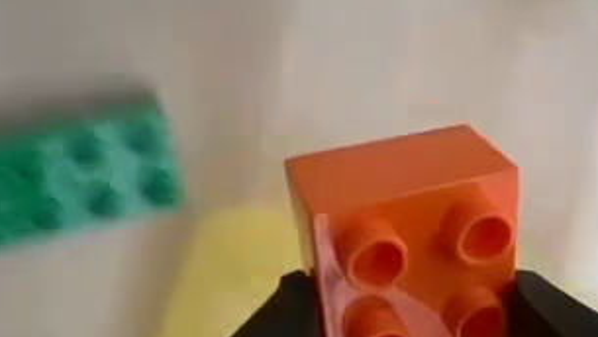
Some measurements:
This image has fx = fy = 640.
Operator: Identify the one closer to the camera: the orange block near (x=408, y=308) or the point near (x=232, y=294).
Robot: Looks like the orange block.
Operator: I need the actual distance from the point near (x=232, y=294) to the orange block near (x=408, y=308), not the on-screen one.
Robot: Around 0.156 metres, point to point.
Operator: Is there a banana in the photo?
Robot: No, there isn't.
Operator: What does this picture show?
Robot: An orange toy brick is held between dark gripper fingers above a pale surface, with a blurry green brick and a yellow item behind it.
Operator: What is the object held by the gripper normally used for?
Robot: Building things in play.
